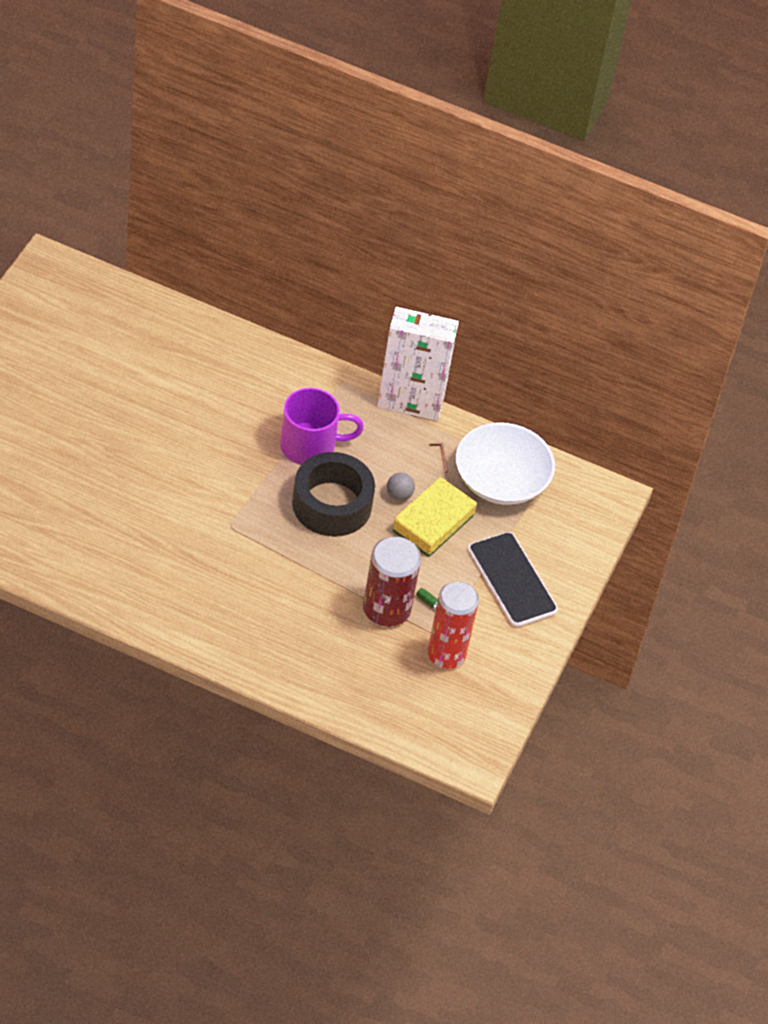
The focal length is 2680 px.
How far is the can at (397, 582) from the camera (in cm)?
344.6
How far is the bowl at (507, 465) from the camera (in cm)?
377.0
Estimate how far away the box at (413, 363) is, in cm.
372.7
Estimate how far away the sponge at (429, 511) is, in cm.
385.9
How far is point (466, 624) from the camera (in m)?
3.484
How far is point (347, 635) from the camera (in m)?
3.581
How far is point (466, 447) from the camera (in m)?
3.758
